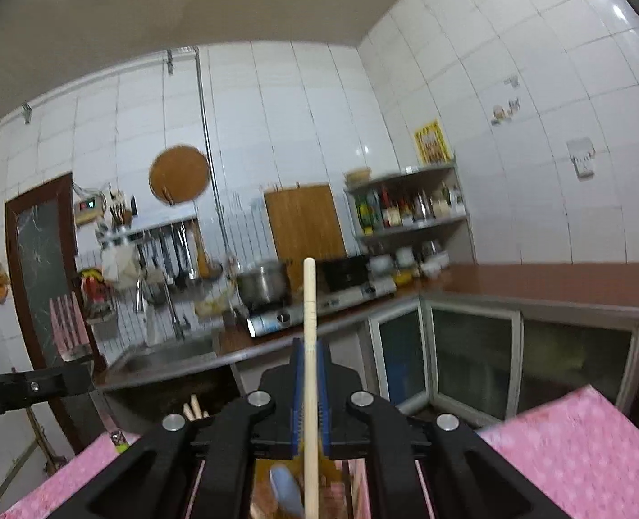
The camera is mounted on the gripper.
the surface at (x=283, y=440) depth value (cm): 6.2
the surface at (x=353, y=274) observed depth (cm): 135.8
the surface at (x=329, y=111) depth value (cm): 180.0
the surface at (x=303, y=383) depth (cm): 9.4
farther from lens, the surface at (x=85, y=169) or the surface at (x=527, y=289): surface at (x=85, y=169)
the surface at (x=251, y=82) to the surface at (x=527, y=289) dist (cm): 196.6
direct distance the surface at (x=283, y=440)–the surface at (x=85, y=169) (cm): 188.0
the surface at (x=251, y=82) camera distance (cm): 158.4
